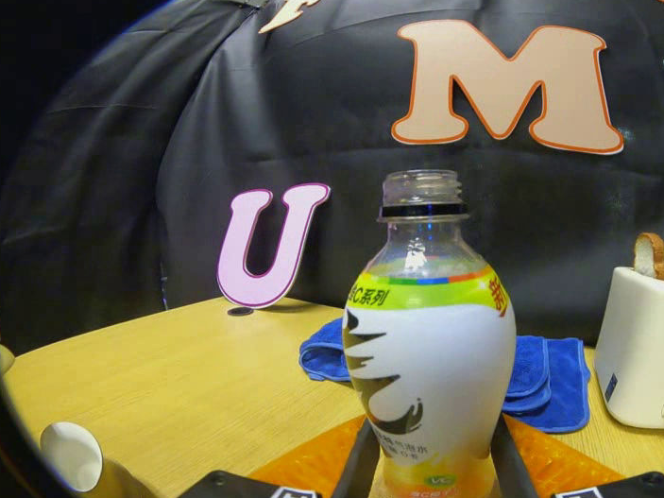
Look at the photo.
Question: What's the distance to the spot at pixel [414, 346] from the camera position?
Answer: 7.5 cm, roughly.

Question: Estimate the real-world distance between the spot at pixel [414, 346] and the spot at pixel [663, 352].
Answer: 20.0 cm

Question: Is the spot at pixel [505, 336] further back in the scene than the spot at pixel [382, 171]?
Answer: No.

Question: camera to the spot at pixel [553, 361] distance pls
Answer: Looks like 23.1 cm.

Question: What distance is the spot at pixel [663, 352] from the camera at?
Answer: Roughly 9.6 cm.

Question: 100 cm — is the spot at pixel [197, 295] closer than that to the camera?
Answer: Yes.

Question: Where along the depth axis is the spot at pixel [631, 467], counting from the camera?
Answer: Looks like 6.8 cm.

